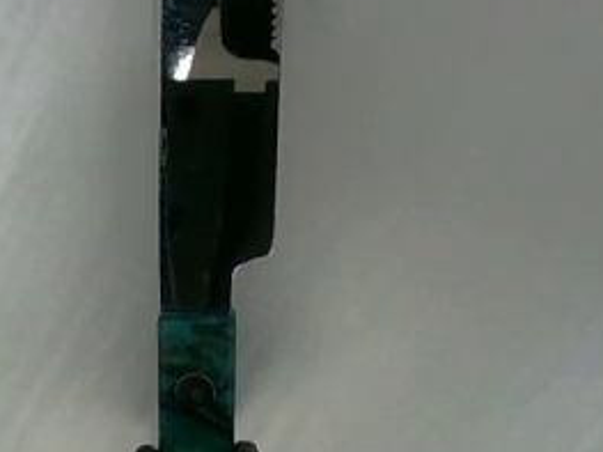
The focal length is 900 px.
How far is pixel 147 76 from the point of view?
0.139 metres

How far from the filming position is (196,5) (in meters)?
0.117

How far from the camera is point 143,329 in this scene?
0.495ft

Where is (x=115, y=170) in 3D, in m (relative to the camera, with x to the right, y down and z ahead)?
(-0.030, -0.009, 0.142)

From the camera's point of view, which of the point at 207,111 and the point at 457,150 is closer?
the point at 207,111

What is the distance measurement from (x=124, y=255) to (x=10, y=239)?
19 mm

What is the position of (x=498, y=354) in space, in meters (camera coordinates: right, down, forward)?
(0.035, 0.023, 0.162)

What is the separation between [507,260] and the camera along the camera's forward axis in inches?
6.18

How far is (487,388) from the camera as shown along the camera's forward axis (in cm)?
16.4

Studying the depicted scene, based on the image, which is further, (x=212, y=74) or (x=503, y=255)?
(x=503, y=255)

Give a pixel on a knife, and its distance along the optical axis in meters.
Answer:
[196, 446], 0.129 meters

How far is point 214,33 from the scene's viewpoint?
0.389 ft

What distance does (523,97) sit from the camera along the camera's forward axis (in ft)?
0.488

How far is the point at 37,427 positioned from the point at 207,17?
8.0 centimetres

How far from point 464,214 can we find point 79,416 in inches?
2.95

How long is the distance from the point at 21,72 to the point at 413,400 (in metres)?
0.087

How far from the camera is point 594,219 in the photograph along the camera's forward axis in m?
0.157

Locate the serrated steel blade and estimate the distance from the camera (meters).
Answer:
(214, 56), 0.119 meters
